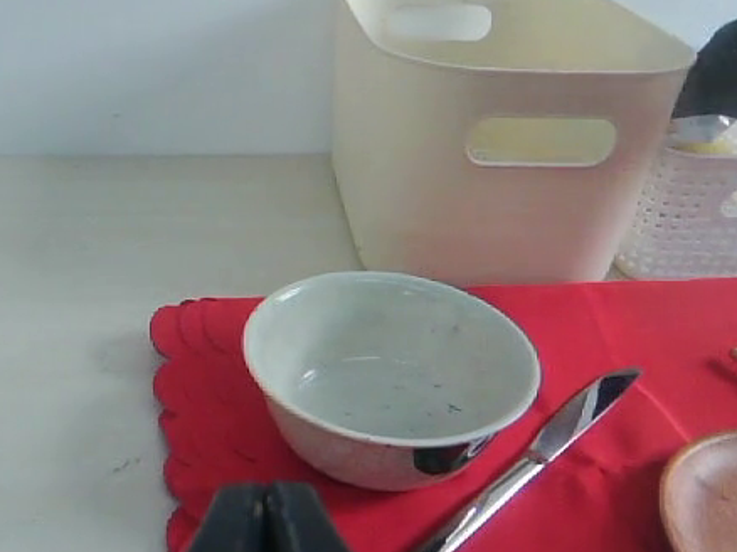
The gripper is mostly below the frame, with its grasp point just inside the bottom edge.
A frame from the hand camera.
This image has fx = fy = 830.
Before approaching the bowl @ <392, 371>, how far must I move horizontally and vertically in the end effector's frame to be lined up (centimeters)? Right 6.5 centimeters / down 9.1 centimeters.
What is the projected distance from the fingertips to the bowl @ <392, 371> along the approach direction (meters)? 0.270 meters.
